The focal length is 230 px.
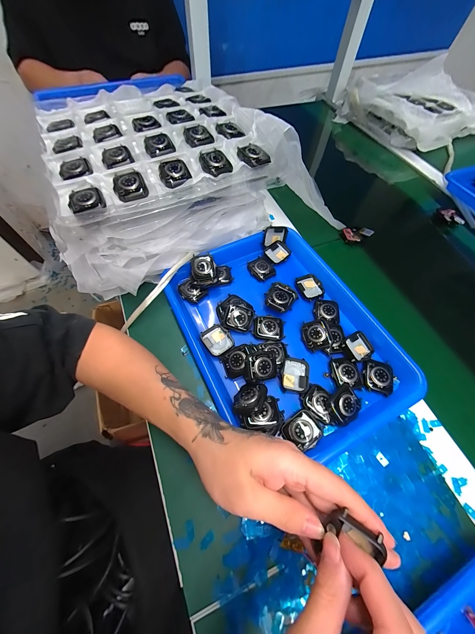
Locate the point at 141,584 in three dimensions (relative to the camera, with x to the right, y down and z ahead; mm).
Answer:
(-129, 358, 313)

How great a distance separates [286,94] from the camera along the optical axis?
116.1 cm

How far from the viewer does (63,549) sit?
0.264 meters

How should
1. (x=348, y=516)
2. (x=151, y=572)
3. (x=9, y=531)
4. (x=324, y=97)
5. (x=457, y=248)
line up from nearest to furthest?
(x=348, y=516)
(x=9, y=531)
(x=151, y=572)
(x=457, y=248)
(x=324, y=97)

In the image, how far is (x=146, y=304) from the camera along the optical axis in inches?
13.57

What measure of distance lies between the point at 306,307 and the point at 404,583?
1.017 ft

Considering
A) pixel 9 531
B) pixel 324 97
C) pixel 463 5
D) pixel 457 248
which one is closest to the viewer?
pixel 9 531

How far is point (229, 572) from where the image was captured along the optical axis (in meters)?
0.229

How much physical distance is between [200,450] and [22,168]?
5.064 ft

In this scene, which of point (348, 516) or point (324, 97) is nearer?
point (348, 516)

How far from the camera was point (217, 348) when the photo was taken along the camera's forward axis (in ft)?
1.081

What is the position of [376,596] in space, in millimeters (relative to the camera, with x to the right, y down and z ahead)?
(77, 153, 128)

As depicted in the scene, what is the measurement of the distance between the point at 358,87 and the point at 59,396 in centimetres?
98.1

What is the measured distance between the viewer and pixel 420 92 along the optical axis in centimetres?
59.0

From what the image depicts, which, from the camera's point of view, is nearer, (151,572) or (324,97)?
(151,572)

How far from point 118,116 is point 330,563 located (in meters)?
0.558

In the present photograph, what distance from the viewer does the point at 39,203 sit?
1263 mm

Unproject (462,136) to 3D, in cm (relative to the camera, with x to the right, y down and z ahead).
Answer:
(61.3, -49.1, 63.6)

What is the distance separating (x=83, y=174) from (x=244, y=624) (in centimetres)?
50.9

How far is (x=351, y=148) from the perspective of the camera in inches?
27.88

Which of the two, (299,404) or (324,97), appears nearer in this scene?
(299,404)

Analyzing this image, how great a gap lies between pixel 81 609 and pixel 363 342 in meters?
0.455

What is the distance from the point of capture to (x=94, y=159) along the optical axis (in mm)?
316
